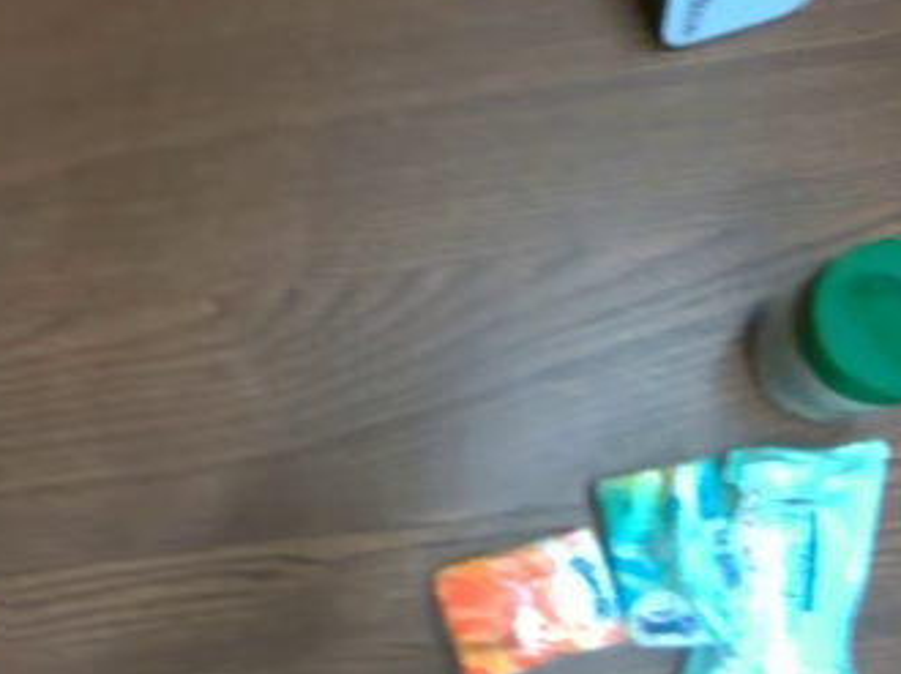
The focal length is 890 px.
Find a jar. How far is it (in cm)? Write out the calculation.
Location: (864, 345)
Opposite edges: (844, 252), (883, 408)
Size in pixels = sqrt((883 - 844)**2 + (408 - 252)**2) = 161 px
True size ~ 6.4 cm
Depth = focal length * true size / size in pixels = 890 * 6.4 / 161 = 35.4 cm
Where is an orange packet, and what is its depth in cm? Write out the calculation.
Location: (531, 601)
Opposite edges: (451, 631), (610, 582)
Size in pixels = sqrt((610 - 451)**2 + (631 - 582)**2) = 166 px
True size ~ 7.2 cm
Depth = focal length * true size / size in pixels = 890 * 7.2 / 166 = 38.6 cm
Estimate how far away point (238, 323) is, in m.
0.444
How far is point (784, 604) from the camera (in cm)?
37.8
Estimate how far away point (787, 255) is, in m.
0.445
